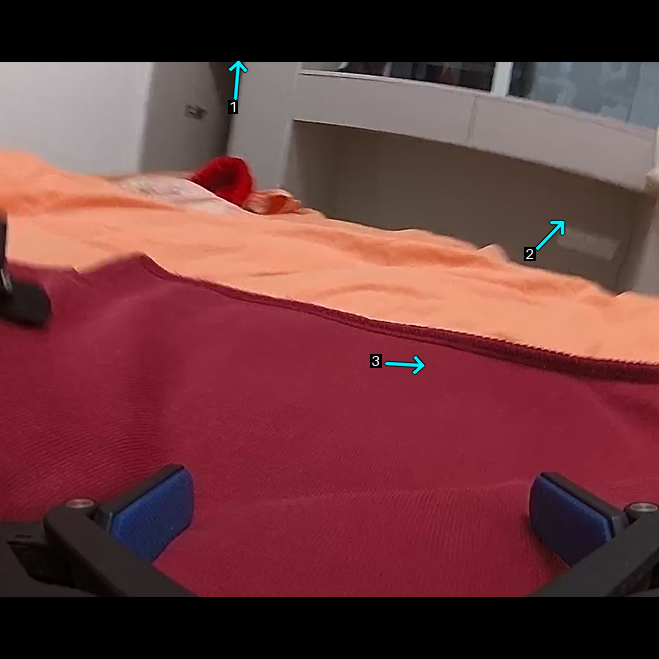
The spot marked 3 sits 0.28 m from the camera.
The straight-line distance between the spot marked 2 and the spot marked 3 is 2.04 m.
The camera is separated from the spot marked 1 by 2.26 m.
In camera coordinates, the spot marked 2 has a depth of 2.04 m.
